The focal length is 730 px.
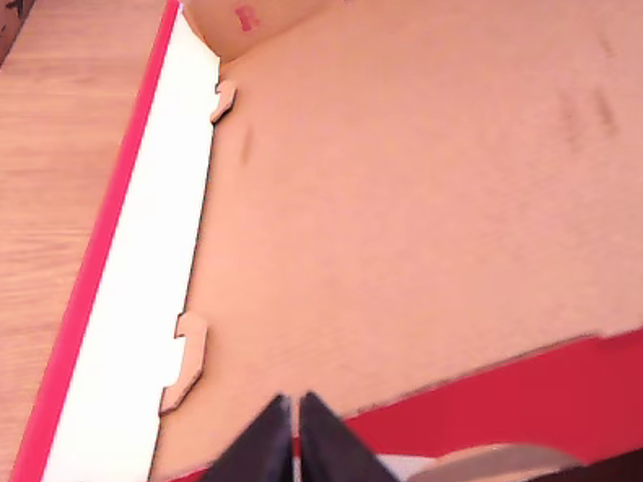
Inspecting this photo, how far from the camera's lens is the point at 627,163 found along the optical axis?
0.215 m

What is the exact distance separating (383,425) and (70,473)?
91 millimetres

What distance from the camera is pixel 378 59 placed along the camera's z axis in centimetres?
34.6

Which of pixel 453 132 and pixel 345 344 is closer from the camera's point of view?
pixel 345 344

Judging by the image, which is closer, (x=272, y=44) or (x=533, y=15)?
(x=533, y=15)

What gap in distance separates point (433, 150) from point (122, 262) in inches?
4.68

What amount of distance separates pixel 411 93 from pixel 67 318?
0.164 metres

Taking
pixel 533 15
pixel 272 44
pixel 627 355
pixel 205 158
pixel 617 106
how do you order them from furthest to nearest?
pixel 272 44, pixel 205 158, pixel 533 15, pixel 617 106, pixel 627 355

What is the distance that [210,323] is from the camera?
263 millimetres

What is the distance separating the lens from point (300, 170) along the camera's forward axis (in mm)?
308

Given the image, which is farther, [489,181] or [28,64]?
[28,64]

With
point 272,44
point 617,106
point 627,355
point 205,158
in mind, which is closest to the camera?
point 627,355

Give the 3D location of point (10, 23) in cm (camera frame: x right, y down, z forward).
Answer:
(-20.4, -14.3, 47.9)

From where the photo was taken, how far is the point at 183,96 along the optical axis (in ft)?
1.227

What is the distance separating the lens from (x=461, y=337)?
19.9cm

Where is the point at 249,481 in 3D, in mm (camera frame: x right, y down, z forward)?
(-9, 32, 96)

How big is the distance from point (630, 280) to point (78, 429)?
152 mm

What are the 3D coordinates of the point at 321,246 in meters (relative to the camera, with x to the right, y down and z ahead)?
(0.000, 0.002, 0.262)

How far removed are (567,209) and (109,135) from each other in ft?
0.880

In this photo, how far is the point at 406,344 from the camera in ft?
0.682

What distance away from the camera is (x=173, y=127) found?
34.6 centimetres

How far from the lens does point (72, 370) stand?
21.2 cm

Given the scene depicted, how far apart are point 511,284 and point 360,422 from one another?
6.8 cm
